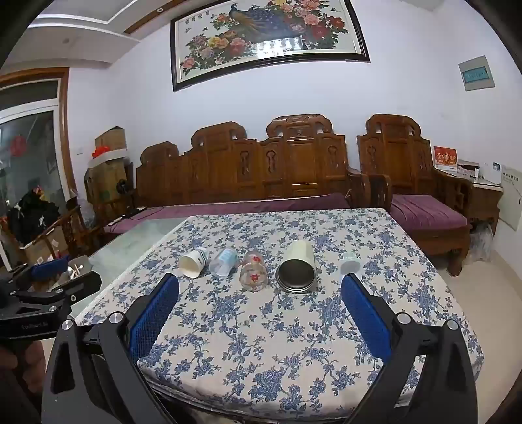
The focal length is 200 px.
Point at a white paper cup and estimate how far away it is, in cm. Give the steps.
Position in the image: (191, 264)
Endpoints: (189, 252), (200, 272)
Apparent size = √((200 − 189)² + (272 − 252)²) = 23 px
True size ≈ 6.3 cm
Distance = focal length × true size / apparent size = 200 × 6.3 / 23 = 54.8 cm
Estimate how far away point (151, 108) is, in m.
1.681
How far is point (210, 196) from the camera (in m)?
1.724
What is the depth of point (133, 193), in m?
1.908
